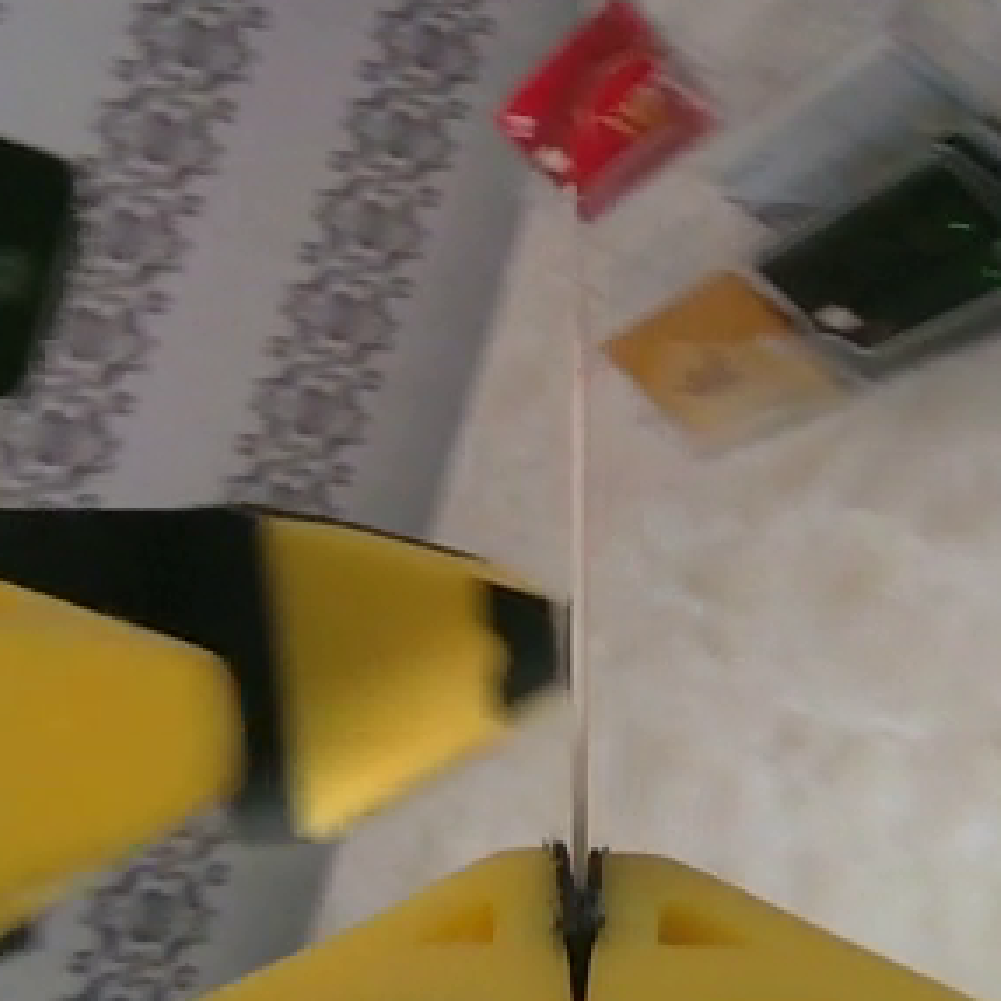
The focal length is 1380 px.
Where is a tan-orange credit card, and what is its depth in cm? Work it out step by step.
Pixel: (729, 369)
Endpoints: (671, 301), (768, 425)
Span in the image = sqrt((768 - 671)**2 + (425 - 301)**2) = 157 px
Real span ~ 5.7 cm
Distance from the camera = focal length * real span / span in the image = 1380 * 5.7 / 157 = 50.1 cm
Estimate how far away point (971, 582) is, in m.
0.387
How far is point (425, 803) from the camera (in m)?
0.659
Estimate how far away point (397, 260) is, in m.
0.838
